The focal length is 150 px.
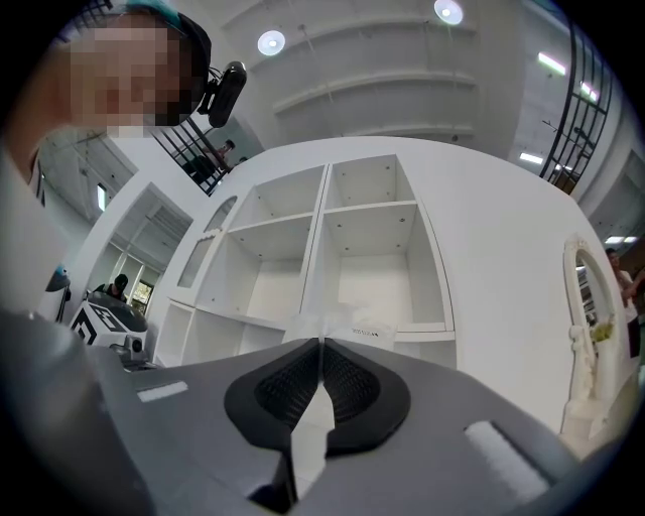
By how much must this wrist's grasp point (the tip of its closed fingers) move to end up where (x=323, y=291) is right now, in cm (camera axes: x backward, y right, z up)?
(-28.6, 0.7, -3.5)

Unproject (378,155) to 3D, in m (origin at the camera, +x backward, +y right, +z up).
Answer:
(-0.519, 0.219, 0.407)

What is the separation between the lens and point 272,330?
0.561 meters

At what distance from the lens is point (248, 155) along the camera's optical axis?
3.165 meters

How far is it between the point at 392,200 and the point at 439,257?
1.687 ft

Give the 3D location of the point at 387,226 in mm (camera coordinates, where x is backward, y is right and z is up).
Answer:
(-436, 195, 97)

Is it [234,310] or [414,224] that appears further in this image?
[234,310]

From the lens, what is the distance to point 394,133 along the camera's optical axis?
3.243 m

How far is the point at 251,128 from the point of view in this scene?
8.984 feet

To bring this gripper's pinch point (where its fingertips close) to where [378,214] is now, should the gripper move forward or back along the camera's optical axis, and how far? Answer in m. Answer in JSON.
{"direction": "forward", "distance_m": 0.297}

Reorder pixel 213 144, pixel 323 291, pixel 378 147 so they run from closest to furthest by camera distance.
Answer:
1. pixel 323 291
2. pixel 378 147
3. pixel 213 144

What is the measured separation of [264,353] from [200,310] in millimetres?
546

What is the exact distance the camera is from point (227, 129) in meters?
2.592

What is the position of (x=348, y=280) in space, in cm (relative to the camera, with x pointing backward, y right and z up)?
(-56.3, 9.4, -8.5)

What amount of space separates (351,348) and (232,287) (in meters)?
0.632

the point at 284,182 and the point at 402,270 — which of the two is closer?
the point at 402,270

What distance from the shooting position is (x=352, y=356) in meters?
0.077

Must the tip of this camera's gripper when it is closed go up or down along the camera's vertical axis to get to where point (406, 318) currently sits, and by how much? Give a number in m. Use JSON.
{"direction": "down", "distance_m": 0.142}

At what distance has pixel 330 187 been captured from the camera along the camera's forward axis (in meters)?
0.518

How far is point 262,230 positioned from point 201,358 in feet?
1.712

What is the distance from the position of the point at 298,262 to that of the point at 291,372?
624mm

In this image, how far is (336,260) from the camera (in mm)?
537

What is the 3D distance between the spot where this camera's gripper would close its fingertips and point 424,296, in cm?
34.2

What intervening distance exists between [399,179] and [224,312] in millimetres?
742

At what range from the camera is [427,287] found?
0.307 m

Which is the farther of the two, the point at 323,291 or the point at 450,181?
the point at 450,181

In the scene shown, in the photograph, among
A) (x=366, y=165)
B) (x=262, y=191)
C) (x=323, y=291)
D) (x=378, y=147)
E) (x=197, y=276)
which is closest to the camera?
(x=323, y=291)
